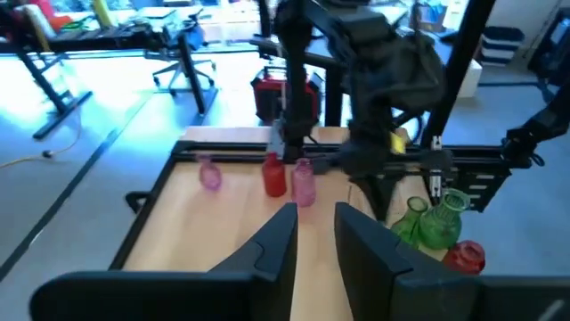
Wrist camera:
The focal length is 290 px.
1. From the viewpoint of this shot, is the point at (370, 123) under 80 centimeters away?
yes
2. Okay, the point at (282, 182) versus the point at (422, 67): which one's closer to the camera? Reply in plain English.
The point at (422, 67) sits closer.
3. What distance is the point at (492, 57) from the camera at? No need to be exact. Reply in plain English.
It's roughly 280 centimeters from the lens.
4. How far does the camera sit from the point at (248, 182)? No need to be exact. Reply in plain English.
Maybe 80 centimeters.
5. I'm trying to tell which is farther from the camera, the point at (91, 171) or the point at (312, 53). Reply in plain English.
The point at (91, 171).
